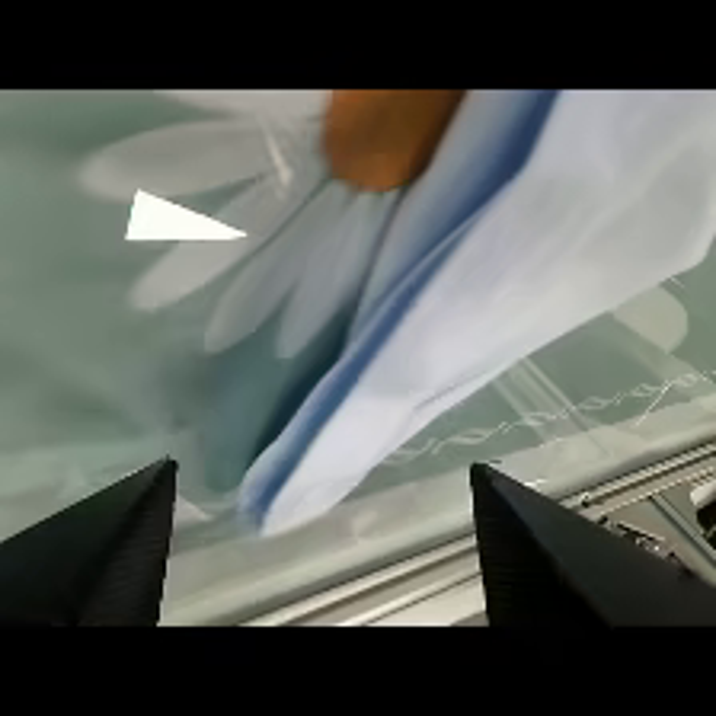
Give me the range from the camera to the surface at <433, 171>. Answer in inches.
Answer: 6.4 inches
Along the viewing direction, how far away is the surface at <212, 161>, in inches?
Answer: 5.3 inches
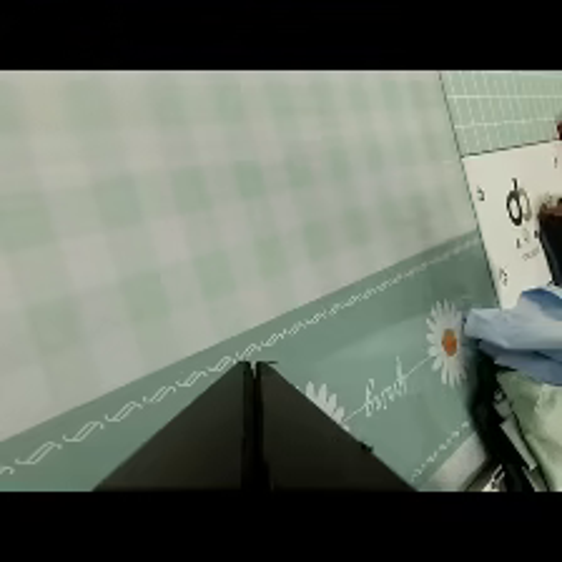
Give me the range from the camera to the surface at <540, 254>. Answer in inches.
Answer: 43.8 inches
Along the viewing direction, how far away is the surface at <387, 149>, in inches?
Answer: 30.6 inches
